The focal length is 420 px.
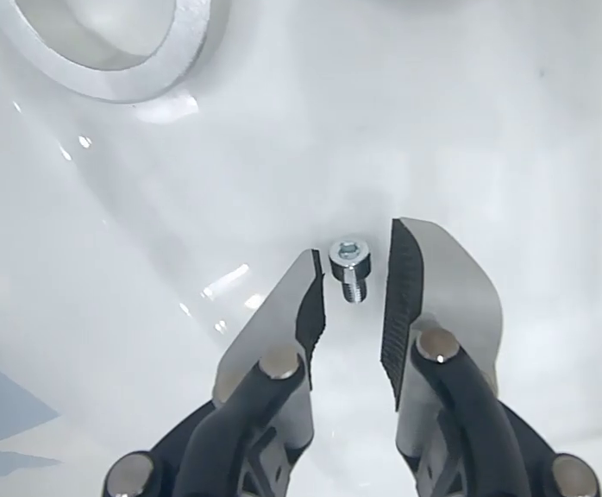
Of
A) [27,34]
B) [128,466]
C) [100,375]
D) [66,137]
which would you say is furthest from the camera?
[100,375]

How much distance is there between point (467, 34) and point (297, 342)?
3.26 inches

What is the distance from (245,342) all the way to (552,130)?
0.095 meters

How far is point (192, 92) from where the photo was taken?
11.3 cm

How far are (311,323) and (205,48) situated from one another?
0.074 meters

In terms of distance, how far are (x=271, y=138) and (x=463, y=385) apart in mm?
80

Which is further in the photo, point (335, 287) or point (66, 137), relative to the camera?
point (335, 287)

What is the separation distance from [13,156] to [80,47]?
47 millimetres

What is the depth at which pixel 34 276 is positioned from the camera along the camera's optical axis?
0.543ft

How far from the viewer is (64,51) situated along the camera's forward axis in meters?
0.108

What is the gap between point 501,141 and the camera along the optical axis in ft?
0.348

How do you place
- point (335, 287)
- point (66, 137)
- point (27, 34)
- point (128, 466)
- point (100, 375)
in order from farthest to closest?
1. point (100, 375)
2. point (335, 287)
3. point (66, 137)
4. point (27, 34)
5. point (128, 466)

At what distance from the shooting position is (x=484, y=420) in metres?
0.070

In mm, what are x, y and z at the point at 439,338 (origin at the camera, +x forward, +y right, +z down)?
(85, 29, 20)

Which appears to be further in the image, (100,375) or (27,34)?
(100,375)

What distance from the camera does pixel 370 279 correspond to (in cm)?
14.3

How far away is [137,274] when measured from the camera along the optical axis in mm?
157

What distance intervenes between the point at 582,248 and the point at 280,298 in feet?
0.317

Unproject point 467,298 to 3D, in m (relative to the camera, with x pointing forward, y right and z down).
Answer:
(0.094, 0.039, 0.013)

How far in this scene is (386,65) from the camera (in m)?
0.100

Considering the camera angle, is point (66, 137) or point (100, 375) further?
point (100, 375)

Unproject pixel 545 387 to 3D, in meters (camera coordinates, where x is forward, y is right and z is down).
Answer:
(0.164, 0.102, 0.061)

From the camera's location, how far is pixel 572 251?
122mm
